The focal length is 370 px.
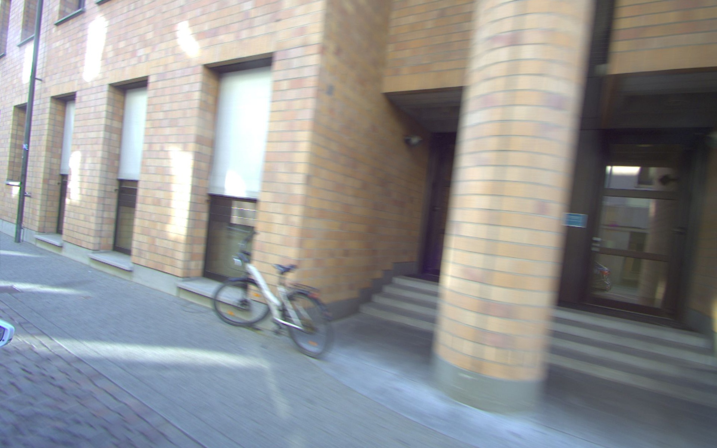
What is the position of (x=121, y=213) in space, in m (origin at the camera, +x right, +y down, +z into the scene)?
(-4.89, -0.40, 7.55)

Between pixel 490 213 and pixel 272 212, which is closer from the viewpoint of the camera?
pixel 490 213

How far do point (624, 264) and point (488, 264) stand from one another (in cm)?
784

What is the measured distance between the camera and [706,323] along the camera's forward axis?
4.88 metres

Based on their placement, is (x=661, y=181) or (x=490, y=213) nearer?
(x=490, y=213)

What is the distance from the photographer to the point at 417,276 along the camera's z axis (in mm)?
7352

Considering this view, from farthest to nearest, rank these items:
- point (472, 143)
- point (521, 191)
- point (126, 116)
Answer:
point (126, 116)
point (472, 143)
point (521, 191)

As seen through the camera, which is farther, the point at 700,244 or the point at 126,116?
the point at 126,116

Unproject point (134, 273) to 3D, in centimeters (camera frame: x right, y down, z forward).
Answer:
(-390, 66, 637)

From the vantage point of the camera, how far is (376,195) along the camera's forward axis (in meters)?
6.00

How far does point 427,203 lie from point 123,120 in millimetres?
6371

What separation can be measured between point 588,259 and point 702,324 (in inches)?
65.6

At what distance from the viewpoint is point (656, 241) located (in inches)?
340

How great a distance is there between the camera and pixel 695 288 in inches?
217

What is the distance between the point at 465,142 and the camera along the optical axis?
353 centimetres

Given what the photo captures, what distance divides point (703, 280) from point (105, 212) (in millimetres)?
10235

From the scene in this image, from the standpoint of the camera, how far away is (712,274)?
4.89m

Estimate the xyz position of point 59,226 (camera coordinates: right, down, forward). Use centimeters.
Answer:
(-744, -18, 914)

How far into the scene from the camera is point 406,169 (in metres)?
6.87

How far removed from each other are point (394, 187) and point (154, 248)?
416 cm

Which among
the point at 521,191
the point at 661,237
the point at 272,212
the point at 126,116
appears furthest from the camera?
the point at 661,237

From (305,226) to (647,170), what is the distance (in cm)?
866

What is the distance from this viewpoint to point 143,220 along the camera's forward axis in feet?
20.6
